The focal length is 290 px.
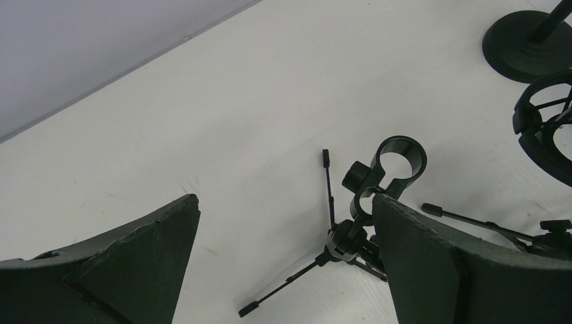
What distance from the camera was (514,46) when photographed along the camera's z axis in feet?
1.246

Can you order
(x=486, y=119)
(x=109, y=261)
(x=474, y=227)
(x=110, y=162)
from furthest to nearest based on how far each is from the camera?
1. (x=110, y=162)
2. (x=486, y=119)
3. (x=474, y=227)
4. (x=109, y=261)

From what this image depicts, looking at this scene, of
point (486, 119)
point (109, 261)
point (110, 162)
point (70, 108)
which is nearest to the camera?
point (109, 261)

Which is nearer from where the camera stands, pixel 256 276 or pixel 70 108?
pixel 256 276

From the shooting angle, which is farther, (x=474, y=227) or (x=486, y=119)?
(x=486, y=119)

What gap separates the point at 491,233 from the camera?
32.1cm

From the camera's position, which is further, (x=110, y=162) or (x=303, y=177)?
(x=110, y=162)

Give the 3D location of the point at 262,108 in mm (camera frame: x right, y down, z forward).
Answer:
(-39, -79, 410)

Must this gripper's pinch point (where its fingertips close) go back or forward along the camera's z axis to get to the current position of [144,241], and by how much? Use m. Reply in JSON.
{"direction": "back", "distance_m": 0.058}

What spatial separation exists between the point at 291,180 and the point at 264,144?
6.3cm

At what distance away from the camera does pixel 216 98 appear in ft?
1.390

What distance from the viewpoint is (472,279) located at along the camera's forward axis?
0.227ft

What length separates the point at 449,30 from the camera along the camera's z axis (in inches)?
16.30

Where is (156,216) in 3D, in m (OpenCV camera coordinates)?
(-0.050, 0.019, 0.109)

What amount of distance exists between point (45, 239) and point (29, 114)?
20.6cm

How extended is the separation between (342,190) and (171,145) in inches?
9.50

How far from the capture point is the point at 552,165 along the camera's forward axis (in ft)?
0.583

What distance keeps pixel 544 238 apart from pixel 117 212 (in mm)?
480

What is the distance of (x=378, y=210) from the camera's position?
0.458 ft

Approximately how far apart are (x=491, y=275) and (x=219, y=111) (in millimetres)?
395

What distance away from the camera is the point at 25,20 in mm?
357

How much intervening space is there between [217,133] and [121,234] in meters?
0.325

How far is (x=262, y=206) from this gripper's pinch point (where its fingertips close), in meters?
0.220

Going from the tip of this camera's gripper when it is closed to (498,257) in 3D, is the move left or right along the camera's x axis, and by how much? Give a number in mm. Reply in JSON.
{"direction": "right", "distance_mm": 52}

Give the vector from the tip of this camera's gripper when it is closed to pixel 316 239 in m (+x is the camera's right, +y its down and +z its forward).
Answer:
(0.032, 0.068, 0.194)

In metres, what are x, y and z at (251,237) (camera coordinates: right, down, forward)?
(-0.046, 0.087, 0.354)

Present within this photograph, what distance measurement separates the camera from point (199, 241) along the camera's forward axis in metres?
0.359
